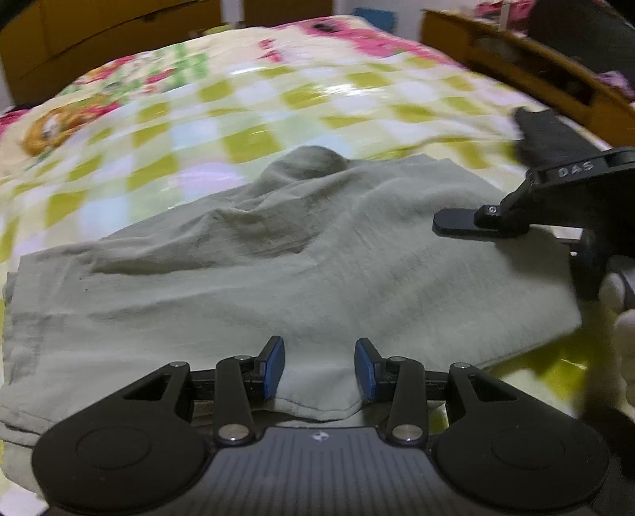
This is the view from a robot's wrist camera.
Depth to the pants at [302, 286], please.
About 165mm.
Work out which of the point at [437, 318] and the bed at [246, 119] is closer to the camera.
The point at [437, 318].
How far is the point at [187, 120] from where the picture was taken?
About 332mm.
